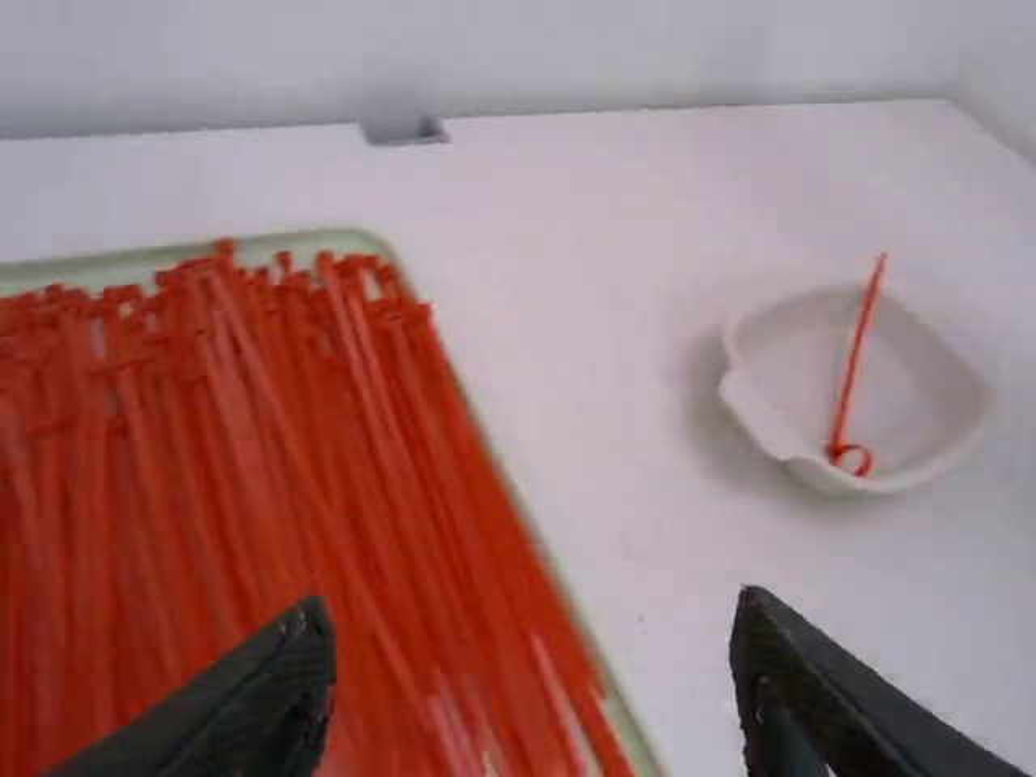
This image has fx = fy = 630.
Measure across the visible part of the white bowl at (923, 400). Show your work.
True size ≈ 14.4 cm
Opposite edges: (757, 308), (941, 472)
Apparent size = √((941 - 757)² + (472 - 308)²) = 246 px
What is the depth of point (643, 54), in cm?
58.9
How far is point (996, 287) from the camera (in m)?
0.580
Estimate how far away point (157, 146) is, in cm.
40.9
